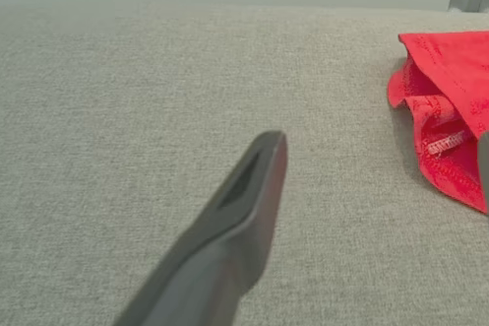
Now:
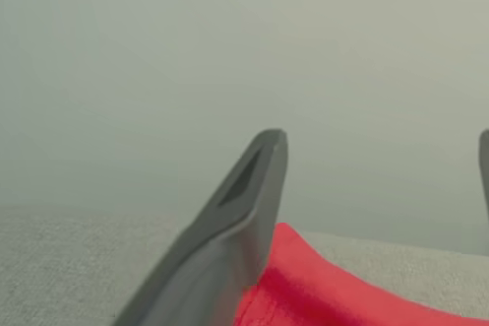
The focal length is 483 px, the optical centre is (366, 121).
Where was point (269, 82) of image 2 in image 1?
out of view
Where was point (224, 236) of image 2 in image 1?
on the gripper
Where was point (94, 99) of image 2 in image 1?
out of view
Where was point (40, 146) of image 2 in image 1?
out of view
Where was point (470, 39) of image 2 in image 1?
out of view
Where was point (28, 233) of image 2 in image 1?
out of view
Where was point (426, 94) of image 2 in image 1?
out of view
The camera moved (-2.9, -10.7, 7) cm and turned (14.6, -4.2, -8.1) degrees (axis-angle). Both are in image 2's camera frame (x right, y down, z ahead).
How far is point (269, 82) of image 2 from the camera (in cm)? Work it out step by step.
Same point in image 1: out of view, so can't triangulate
Estimated depth ~ 62.7 cm
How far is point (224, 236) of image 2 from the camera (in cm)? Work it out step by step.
Same point in image 1: it moves with the camera, so can't triangulate
Estimated depth ~ 7.7 cm
